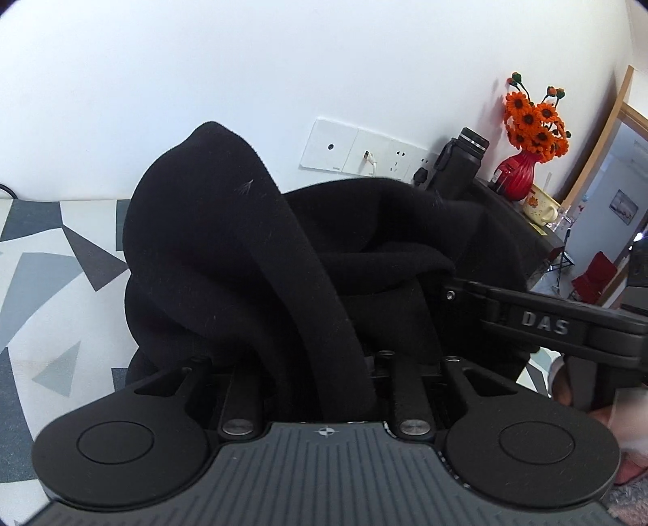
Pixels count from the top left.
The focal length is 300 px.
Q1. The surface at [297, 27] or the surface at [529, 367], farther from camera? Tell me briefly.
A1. The surface at [529, 367] is further.

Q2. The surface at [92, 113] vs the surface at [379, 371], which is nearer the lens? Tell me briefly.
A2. The surface at [379, 371], it seems.

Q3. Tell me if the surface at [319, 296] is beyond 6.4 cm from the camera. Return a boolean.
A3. true

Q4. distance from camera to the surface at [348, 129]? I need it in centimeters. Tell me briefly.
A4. The surface at [348, 129] sits about 47.5 cm away.

